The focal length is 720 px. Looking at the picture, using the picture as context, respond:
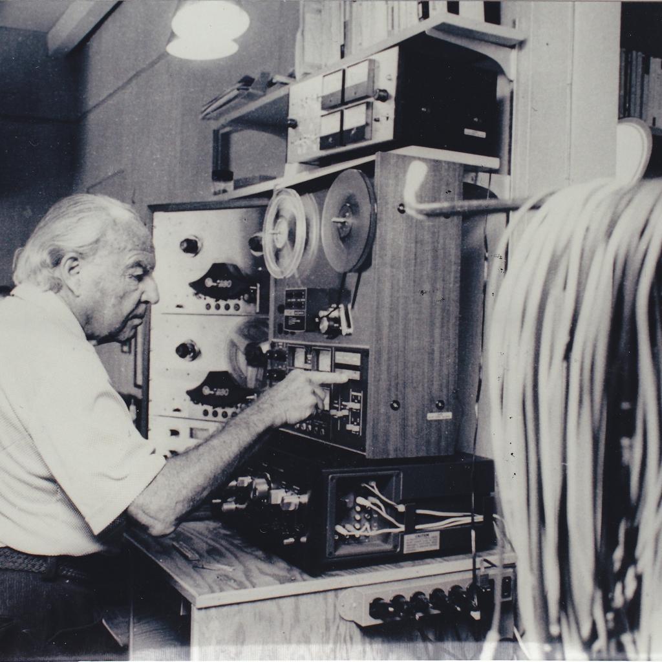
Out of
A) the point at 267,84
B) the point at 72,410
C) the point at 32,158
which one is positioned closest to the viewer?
the point at 72,410

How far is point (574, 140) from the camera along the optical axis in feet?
5.40

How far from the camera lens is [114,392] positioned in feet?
4.89

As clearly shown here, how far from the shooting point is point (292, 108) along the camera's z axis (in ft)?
6.58

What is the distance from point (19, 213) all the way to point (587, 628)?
4068mm

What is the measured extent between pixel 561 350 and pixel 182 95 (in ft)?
8.60

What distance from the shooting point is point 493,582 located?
1.63 meters

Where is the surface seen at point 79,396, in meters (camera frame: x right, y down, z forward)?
(-0.49, 0.13, 1.41)

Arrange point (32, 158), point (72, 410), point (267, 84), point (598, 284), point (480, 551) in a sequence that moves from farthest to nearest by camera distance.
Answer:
point (32, 158) → point (267, 84) → point (480, 551) → point (72, 410) → point (598, 284)

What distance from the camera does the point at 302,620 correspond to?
4.85 feet

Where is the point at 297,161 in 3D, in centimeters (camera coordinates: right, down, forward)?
(-9, -46, 197)

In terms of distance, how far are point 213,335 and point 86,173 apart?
2.31 m

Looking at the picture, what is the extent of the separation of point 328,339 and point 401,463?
368mm

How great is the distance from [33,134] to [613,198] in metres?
4.00

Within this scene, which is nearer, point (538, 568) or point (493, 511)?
point (538, 568)

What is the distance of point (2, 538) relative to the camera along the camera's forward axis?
4.93ft

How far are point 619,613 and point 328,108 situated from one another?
1282 mm

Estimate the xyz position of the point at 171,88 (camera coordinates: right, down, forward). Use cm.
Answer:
(-74, -112, 335)

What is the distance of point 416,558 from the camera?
5.22 ft

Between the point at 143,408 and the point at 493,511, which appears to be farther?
the point at 143,408

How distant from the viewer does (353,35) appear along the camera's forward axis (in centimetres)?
193

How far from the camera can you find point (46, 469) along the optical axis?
58.2 inches

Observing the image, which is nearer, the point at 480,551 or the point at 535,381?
the point at 535,381
